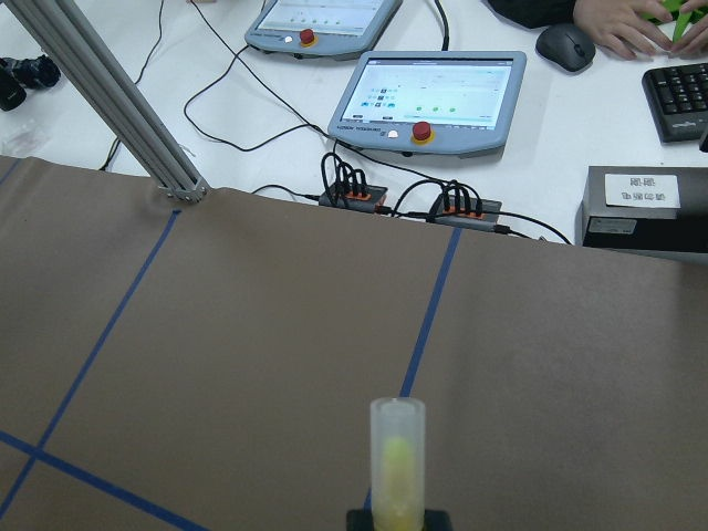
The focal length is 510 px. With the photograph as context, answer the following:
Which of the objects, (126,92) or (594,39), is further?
(594,39)

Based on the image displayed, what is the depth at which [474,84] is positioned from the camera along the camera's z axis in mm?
857

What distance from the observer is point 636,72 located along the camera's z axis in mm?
819

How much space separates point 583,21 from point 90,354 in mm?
921

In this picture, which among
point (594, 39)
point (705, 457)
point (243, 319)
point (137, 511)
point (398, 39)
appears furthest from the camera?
point (398, 39)

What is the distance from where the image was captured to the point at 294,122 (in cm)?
97.7

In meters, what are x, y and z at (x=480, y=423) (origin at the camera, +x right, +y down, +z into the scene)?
(0.122, 0.154, 0.491)

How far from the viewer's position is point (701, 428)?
440 mm

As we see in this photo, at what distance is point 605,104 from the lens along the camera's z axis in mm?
798

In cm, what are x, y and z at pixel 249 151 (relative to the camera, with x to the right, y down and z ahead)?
(-19.8, -21.3, 96.6)

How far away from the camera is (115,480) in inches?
21.86

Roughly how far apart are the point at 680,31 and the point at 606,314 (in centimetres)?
58.4

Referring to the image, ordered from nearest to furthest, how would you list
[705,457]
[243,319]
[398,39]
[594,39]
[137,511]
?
[705,457] < [137,511] < [243,319] < [594,39] < [398,39]

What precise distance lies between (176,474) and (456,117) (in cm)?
64.6

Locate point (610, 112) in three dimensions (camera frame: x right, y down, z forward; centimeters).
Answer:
(39.5, -23.4, 78.7)

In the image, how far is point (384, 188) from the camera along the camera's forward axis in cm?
75.6

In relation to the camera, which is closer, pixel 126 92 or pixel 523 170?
pixel 126 92

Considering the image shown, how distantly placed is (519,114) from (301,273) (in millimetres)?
462

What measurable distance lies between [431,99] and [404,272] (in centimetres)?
39.7

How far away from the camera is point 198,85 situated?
1.132 m

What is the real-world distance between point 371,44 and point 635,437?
2.756 ft

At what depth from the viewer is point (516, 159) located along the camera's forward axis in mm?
782

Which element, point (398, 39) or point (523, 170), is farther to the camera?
point (398, 39)
